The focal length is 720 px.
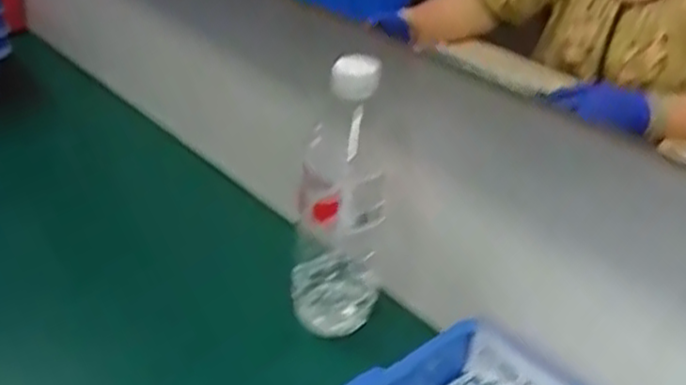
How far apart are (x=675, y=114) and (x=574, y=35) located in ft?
0.995

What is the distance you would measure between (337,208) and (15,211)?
2.278 ft

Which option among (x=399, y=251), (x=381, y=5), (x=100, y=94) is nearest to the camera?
(x=399, y=251)

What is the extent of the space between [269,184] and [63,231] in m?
0.390

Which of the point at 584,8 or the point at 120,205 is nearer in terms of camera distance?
the point at 120,205

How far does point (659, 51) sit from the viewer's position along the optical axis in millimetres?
1078

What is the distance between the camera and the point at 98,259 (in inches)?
44.31

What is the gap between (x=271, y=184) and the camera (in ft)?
4.477

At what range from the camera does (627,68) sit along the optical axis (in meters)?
1.105

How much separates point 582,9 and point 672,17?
0.143 m

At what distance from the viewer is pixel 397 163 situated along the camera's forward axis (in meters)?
0.540

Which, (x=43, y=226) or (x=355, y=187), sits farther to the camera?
(x=43, y=226)

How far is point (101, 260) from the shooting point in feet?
3.707

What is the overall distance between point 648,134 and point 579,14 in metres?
0.320

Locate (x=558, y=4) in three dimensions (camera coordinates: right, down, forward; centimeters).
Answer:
(35.0, -30.6, 117.7)

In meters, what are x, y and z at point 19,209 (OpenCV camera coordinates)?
(-0.465, 0.025, 1.041)

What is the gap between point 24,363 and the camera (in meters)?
1.234

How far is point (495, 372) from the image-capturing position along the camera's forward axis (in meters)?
0.536

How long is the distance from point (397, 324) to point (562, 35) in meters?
0.751

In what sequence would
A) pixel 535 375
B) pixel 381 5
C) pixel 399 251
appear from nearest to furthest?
1. pixel 535 375
2. pixel 399 251
3. pixel 381 5

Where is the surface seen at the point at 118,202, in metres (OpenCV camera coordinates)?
(-0.311, 0.014, 1.007)

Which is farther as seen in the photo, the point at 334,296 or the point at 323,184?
the point at 334,296

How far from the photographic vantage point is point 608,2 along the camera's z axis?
44.34 inches
